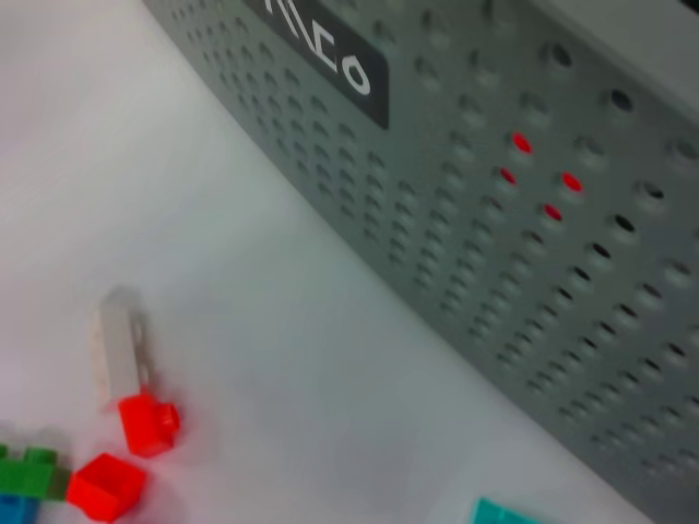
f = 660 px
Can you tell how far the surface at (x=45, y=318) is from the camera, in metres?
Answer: 0.225 metres
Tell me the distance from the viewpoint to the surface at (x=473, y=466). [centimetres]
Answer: 20.6 centimetres
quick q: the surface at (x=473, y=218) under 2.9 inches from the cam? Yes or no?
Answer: no
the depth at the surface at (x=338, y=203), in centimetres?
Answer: 20.0 centimetres
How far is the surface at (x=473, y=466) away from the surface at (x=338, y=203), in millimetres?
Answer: 91 millimetres
